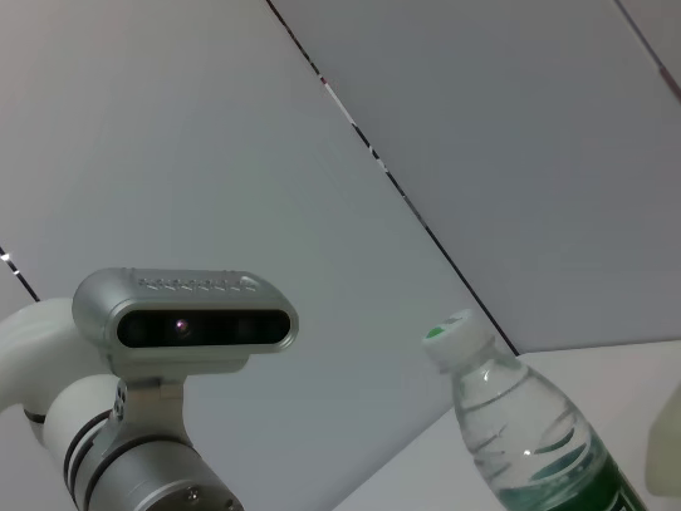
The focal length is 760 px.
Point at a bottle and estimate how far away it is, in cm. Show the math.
Position in the image: (530, 468)
Endpoints: (495, 495), (594, 428)
Size in pixels = √((594 - 495)² + (495 - 428)²) = 120 px
Actual size ≈ 6.0 cm
Distance from the camera = focal length · actual size / size in pixels = 760 · 6.0 / 120 = 38.0 cm
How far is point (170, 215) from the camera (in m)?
0.829
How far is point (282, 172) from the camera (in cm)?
86.5
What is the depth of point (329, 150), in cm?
88.2
